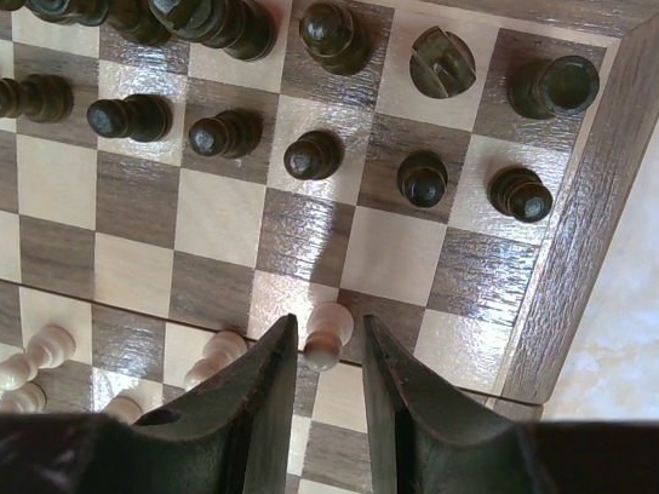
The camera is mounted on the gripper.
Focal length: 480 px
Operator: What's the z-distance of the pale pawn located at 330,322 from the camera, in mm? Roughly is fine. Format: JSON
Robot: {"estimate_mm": 160}
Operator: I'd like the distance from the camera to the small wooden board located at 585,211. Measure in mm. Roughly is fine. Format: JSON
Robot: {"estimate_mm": 146}
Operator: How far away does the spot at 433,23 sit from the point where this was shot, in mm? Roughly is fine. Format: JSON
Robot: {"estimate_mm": 139}
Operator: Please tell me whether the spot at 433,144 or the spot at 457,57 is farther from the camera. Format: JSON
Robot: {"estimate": "spot at 433,144"}
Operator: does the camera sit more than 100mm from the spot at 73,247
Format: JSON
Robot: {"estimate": true}
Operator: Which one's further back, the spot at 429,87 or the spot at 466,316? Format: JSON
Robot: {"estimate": "spot at 466,316"}
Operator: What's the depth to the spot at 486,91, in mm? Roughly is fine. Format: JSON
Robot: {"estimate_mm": 142}
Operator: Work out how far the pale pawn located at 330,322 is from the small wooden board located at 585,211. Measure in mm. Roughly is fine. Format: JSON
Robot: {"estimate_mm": 89}
